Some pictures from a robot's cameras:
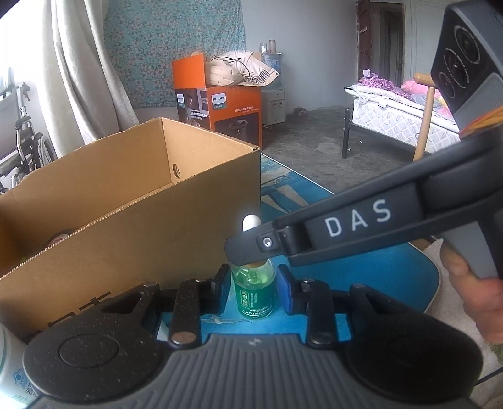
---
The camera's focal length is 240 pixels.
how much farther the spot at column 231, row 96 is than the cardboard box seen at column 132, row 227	114.4cm.
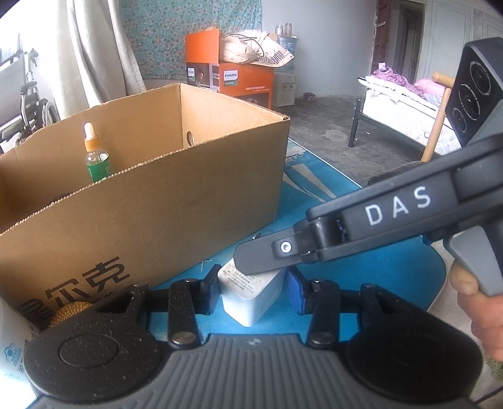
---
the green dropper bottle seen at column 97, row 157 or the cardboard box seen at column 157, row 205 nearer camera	The cardboard box.
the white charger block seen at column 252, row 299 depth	12.1cm.
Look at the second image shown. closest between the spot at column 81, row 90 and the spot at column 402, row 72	The spot at column 81, row 90.
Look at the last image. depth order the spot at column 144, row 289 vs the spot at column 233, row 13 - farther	The spot at column 233, row 13.
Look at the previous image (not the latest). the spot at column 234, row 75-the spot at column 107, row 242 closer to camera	The spot at column 107, row 242.
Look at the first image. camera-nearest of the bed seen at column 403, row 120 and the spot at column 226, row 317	The spot at column 226, row 317.
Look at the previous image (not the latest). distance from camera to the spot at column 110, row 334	5.3cm.
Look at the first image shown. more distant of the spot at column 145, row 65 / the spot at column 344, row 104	The spot at column 344, row 104.
